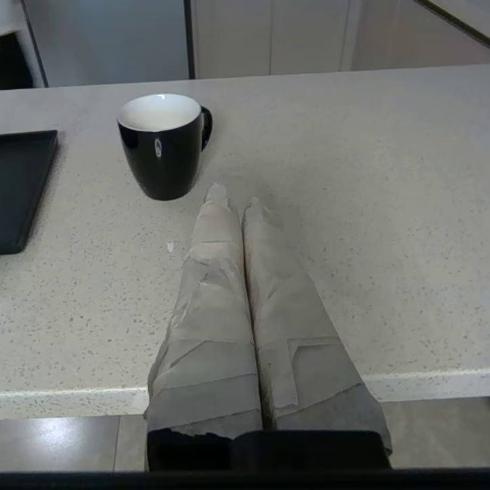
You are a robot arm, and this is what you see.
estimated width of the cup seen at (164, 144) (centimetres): 8.8
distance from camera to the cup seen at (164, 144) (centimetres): 44.1
